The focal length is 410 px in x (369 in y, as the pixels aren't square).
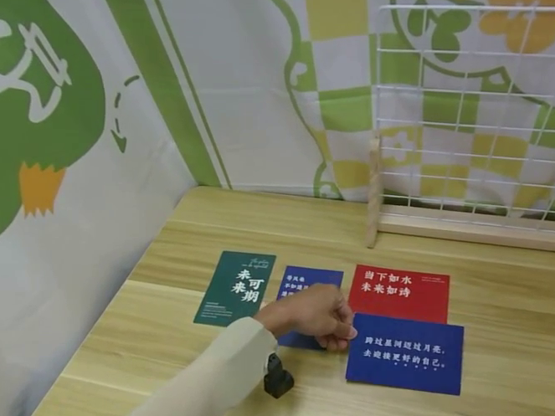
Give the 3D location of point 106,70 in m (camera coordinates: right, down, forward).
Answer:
(-0.246, -0.223, 0.655)

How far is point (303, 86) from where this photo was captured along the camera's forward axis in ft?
1.872

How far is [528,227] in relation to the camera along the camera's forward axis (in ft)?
1.918

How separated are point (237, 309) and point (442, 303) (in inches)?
11.80

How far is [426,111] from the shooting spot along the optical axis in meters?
0.558

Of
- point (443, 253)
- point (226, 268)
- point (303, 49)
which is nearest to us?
point (303, 49)

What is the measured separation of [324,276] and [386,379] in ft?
0.641

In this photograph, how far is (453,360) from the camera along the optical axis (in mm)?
483

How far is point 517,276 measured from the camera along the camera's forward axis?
0.565 meters

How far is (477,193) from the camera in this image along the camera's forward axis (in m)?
0.620

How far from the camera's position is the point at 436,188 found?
0.656 meters

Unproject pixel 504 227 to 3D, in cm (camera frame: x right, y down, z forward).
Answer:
(35.3, 3.3, 60.0)

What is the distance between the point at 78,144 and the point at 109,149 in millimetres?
57

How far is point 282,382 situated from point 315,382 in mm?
82

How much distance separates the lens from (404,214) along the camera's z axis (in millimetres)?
651

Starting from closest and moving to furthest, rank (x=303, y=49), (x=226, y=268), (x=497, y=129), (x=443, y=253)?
(x=497, y=129), (x=303, y=49), (x=443, y=253), (x=226, y=268)

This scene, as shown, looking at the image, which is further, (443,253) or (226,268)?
(226,268)

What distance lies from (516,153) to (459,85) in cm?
14.3

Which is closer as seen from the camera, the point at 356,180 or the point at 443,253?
the point at 443,253

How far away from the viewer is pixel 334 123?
1.965 ft

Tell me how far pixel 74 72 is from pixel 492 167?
0.593m

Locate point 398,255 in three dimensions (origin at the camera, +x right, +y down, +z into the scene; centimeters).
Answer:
(19.2, 8.4, 62.9)
